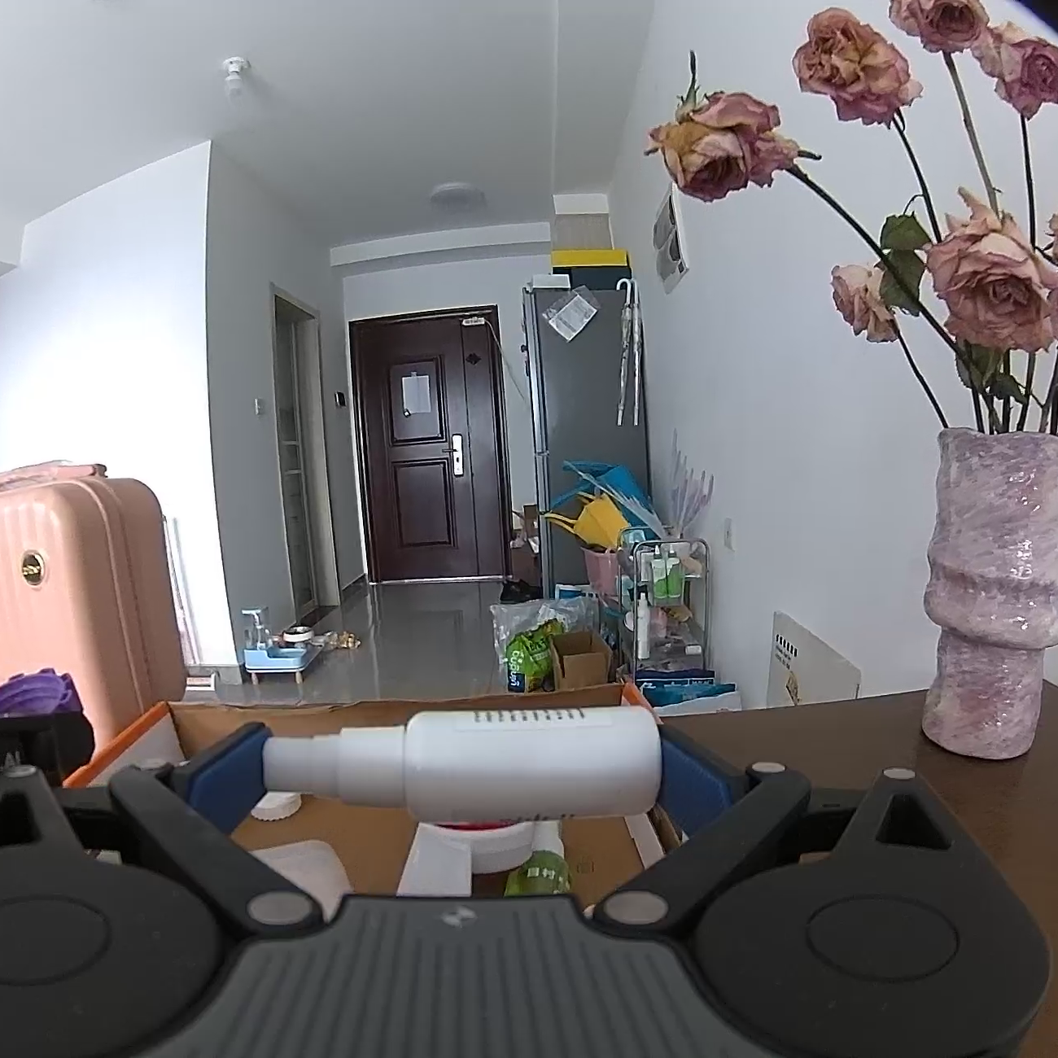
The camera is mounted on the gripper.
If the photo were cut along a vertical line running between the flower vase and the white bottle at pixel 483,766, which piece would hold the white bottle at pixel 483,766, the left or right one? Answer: left
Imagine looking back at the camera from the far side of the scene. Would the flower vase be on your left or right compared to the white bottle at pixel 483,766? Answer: left
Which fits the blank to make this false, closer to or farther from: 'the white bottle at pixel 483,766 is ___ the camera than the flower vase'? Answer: farther from
